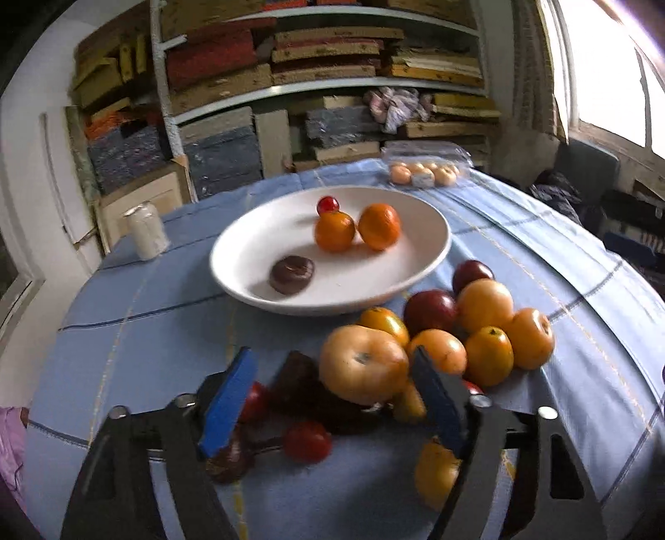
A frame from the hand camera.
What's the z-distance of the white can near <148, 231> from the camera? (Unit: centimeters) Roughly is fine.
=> roughly 32 cm
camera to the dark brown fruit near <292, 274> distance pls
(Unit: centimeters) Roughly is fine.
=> roughly 22 cm
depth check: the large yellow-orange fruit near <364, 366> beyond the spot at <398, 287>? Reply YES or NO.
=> NO
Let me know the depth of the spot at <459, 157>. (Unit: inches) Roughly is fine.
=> roughly 16 in
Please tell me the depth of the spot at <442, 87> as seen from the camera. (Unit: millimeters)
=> roughly 1060 mm
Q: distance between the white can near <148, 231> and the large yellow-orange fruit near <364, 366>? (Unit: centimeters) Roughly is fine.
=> roughly 39 cm
